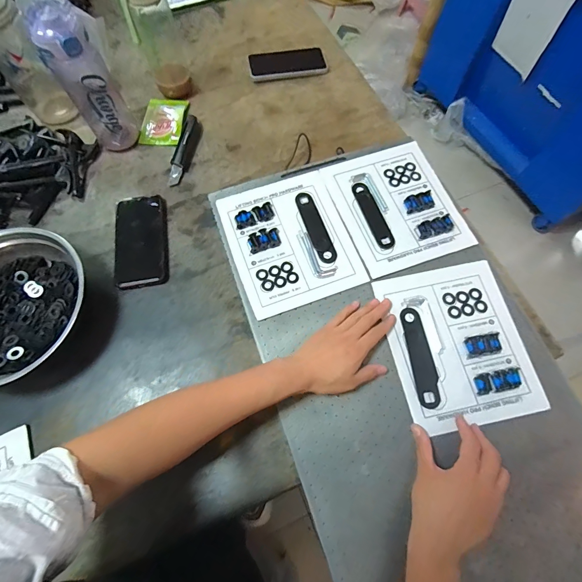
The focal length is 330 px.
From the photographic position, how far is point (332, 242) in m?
0.535

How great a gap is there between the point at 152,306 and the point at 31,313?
0.174m

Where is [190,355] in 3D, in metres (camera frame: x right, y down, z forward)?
(-0.145, 0.093, 0.479)

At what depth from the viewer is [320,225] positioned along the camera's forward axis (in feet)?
1.795

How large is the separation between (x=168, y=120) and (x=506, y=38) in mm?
1313

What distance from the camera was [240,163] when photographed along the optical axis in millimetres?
616

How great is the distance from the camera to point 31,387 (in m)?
0.465

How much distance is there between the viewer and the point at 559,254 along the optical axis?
1.369 metres

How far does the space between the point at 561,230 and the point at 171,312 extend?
160.6 centimetres

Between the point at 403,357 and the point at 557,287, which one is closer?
the point at 403,357

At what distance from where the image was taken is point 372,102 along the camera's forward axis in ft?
2.189

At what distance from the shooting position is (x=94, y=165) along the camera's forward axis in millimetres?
608

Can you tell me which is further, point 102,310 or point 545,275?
point 545,275

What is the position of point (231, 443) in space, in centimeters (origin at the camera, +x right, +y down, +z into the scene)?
(-7.9, 20.1, 43.5)

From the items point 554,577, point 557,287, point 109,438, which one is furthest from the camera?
point 557,287

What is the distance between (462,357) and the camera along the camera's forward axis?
0.468m

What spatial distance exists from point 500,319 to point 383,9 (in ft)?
7.422

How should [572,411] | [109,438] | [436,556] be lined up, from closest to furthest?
[109,438] → [436,556] → [572,411]

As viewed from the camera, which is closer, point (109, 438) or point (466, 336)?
point (109, 438)

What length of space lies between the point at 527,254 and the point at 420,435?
4.356 feet

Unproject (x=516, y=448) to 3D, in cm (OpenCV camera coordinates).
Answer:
(30.0, 20.9, 43.9)

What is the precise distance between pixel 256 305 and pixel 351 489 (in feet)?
0.904

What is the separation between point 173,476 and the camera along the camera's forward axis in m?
0.416
